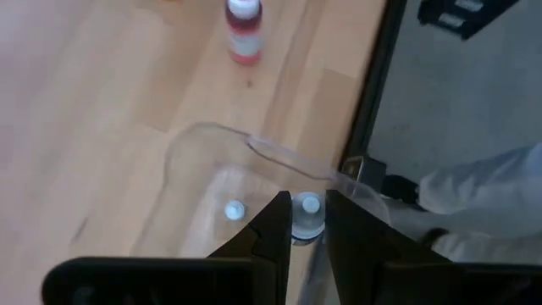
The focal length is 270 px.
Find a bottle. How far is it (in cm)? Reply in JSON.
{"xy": [247, 24], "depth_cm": 25.4}
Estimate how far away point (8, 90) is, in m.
0.293
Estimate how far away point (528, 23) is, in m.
1.373
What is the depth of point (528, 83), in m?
1.304
